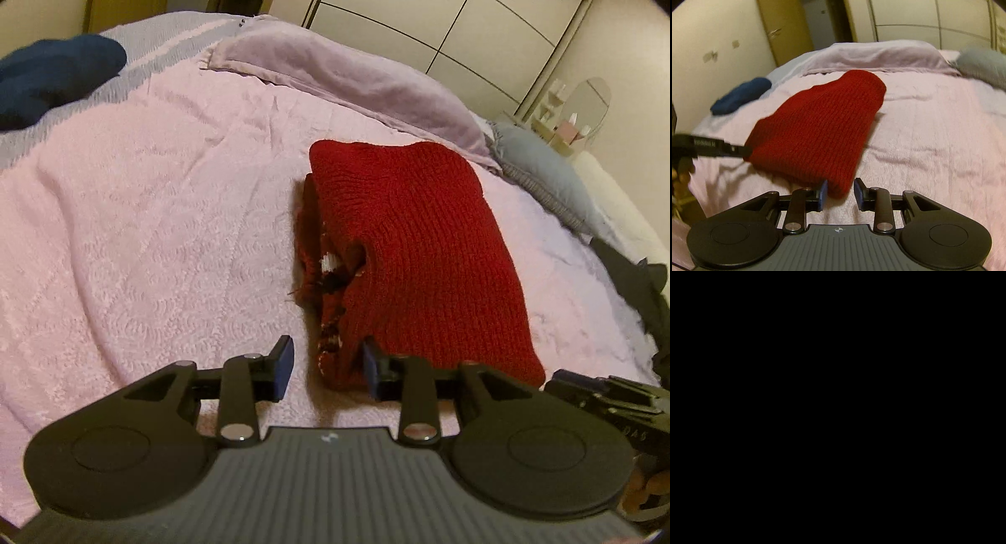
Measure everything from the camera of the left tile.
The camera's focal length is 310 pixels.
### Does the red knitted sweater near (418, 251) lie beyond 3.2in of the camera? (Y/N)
Y

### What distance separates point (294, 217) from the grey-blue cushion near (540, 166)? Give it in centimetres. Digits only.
73.2

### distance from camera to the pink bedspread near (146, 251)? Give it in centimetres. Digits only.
19.0

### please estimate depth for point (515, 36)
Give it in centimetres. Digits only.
139.7

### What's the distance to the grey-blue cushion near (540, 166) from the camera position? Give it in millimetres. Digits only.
655

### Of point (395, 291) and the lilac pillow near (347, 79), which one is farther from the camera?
lilac pillow near (347, 79)

